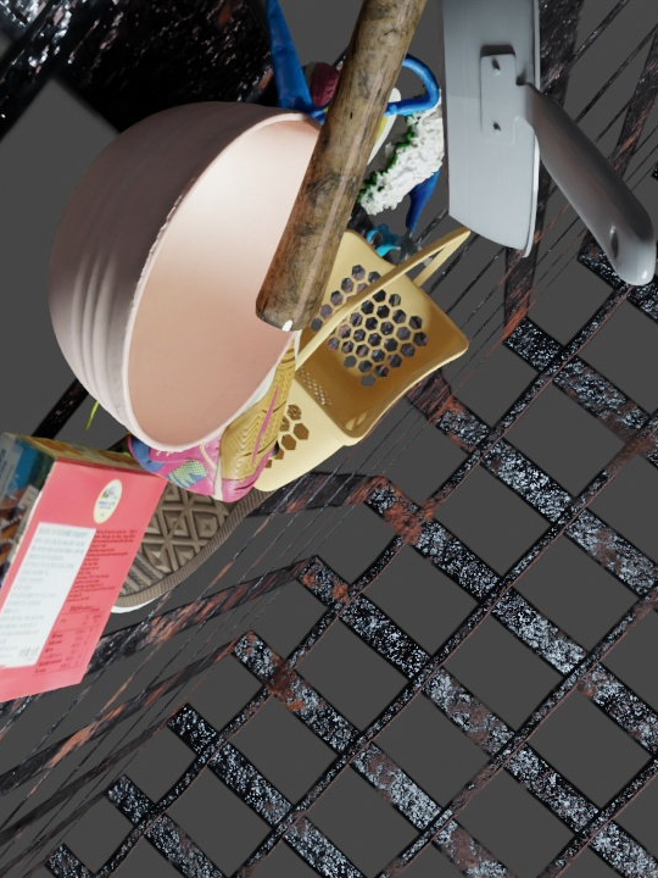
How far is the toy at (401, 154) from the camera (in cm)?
77.2
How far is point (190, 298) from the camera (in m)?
0.435
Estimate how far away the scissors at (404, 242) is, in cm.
83.7
